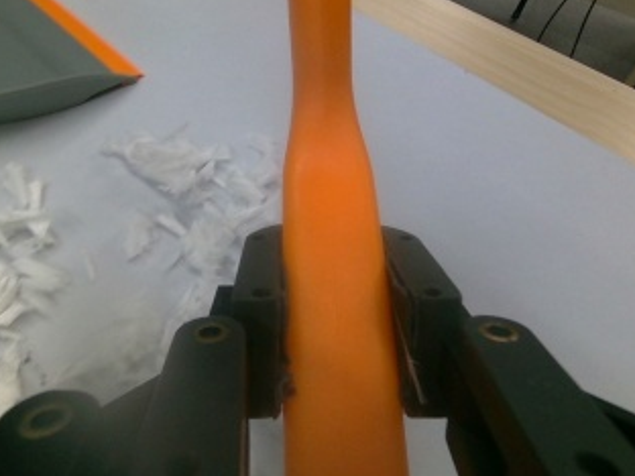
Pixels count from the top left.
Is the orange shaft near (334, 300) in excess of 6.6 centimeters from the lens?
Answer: yep
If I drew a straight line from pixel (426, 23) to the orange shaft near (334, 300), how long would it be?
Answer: 34.5 centimeters
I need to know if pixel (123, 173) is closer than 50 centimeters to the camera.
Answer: yep
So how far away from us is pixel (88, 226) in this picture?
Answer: 20.9 centimeters
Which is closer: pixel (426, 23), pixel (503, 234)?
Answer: pixel (503, 234)
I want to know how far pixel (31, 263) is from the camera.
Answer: 19.6 centimeters
